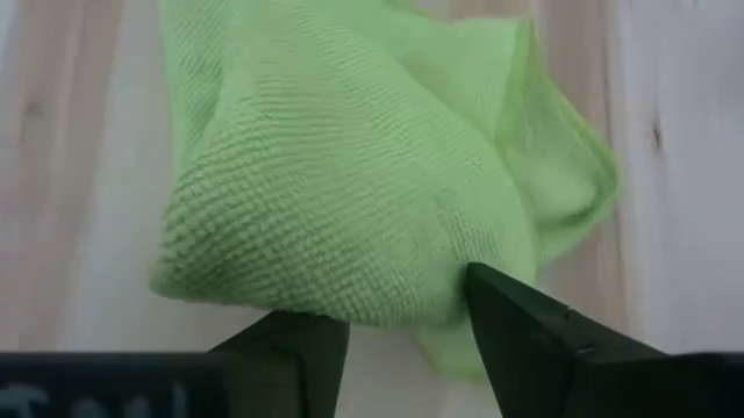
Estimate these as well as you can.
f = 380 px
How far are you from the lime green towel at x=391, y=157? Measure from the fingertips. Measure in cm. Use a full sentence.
The separation between the fingertips and the lime green towel at x=391, y=157 measures 3.4 centimetres.
